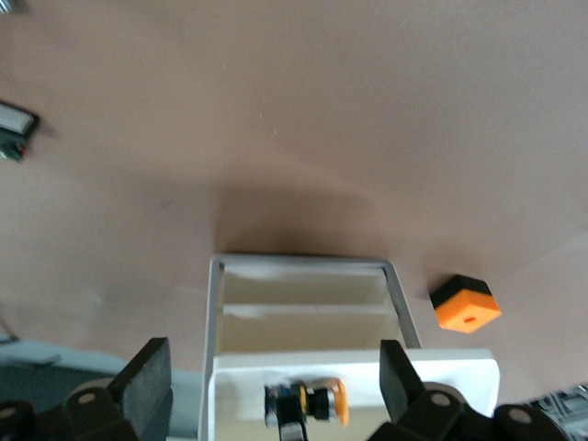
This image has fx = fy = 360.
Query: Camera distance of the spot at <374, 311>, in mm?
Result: 512 mm.
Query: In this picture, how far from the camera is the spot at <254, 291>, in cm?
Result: 54.7 cm.
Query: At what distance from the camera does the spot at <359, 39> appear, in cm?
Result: 32.4 cm.
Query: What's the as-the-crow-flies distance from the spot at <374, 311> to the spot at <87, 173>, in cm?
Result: 41.4 cm.
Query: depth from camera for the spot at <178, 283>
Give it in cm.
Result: 58.9 cm.
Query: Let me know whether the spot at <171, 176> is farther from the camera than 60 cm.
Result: No.
